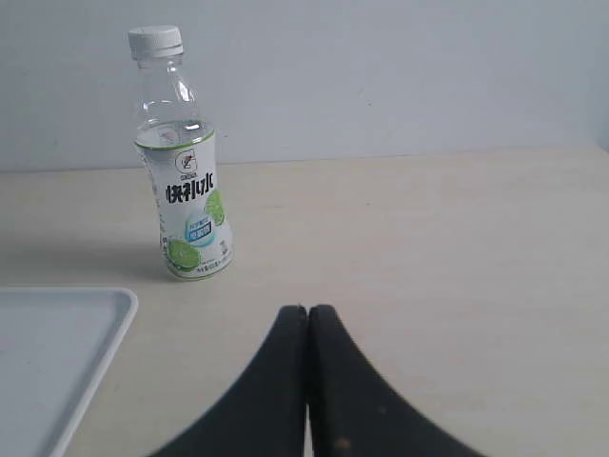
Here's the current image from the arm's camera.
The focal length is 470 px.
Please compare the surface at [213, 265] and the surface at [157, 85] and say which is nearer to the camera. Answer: surface at [157, 85]
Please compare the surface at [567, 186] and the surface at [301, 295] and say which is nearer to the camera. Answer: surface at [301, 295]
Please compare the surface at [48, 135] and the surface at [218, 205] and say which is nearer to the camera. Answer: surface at [218, 205]
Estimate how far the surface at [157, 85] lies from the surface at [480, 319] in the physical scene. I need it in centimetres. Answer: 33
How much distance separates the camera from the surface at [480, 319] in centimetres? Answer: 39
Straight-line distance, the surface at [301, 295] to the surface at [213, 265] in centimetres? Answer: 10
